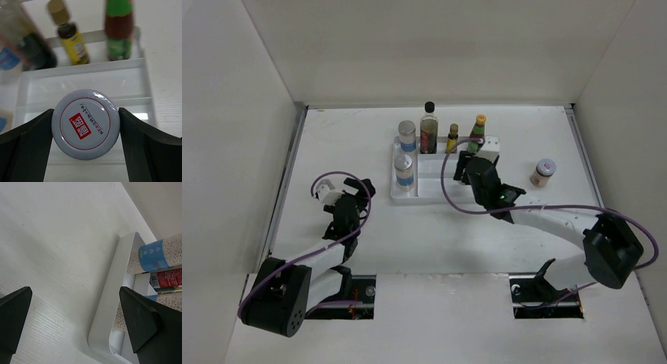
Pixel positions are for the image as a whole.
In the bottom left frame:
Which direction and how far sideways to align the fingertips with the tray located at (x=113, y=286)? Roughly is fine.
right 65 mm
how far away is the tray located at (x=113, y=286) from the camera in this shot
Roughly is fine.
269 mm
